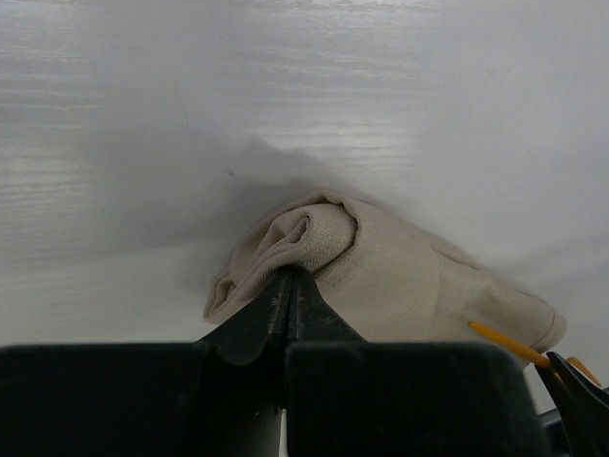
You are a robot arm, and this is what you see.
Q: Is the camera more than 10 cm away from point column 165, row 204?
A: yes
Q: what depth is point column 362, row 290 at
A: 15.8 cm
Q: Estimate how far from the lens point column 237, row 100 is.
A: 12.8 cm
